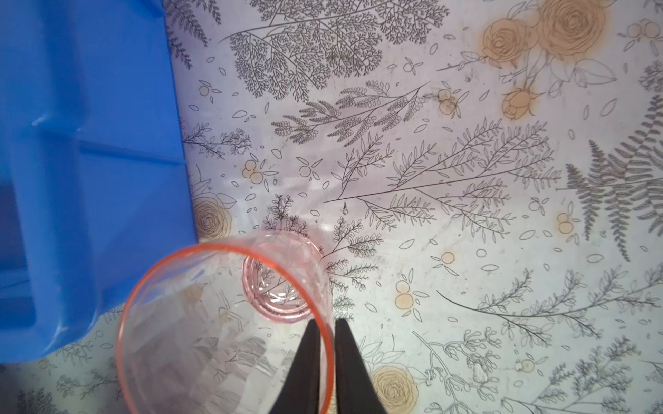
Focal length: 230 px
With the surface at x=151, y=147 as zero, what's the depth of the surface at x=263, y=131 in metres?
about 0.036 metres
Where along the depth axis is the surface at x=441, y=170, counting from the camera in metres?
about 0.162 metres
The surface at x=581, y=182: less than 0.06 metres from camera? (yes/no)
no
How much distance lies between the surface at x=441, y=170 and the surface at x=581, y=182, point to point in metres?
about 0.090 metres
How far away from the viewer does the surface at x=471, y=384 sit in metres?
about 0.168 metres
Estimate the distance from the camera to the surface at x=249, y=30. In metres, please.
about 0.168 metres
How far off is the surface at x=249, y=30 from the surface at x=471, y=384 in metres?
about 0.289 metres
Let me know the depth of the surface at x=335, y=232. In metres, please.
about 0.171 metres
